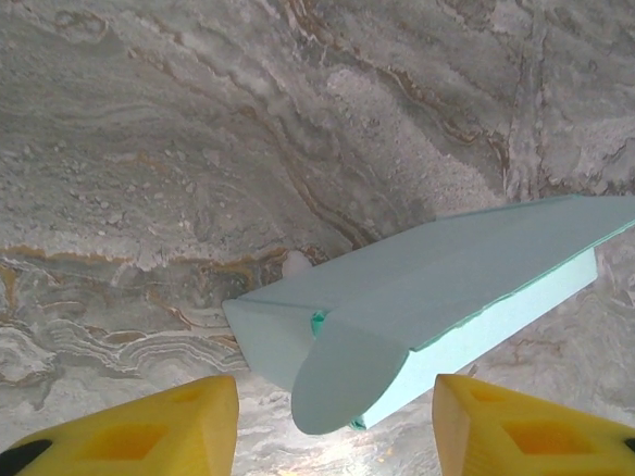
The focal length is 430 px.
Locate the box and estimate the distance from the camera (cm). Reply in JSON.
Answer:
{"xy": [432, 293], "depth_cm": 12.7}

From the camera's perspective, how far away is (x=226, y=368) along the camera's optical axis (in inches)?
8.62

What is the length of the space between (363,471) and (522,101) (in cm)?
30.9

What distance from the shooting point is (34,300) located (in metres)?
0.185

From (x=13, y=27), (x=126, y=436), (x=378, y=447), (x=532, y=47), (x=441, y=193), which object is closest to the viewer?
(x=126, y=436)

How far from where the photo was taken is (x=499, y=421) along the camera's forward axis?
6.7 cm

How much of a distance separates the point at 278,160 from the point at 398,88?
4.24 inches

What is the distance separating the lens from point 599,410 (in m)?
0.357

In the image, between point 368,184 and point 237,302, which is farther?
point 368,184

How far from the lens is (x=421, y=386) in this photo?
0.147 metres

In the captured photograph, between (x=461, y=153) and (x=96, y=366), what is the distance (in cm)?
26.7

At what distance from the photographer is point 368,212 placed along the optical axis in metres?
0.269

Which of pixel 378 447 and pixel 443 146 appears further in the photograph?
pixel 443 146

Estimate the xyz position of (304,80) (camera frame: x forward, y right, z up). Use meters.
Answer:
(0.258, -0.007, 0.095)

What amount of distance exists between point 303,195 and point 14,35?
154 mm

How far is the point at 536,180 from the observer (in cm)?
35.0

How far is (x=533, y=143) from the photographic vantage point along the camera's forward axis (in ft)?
1.158

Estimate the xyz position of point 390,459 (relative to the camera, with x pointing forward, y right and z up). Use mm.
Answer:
(257, 45, -135)
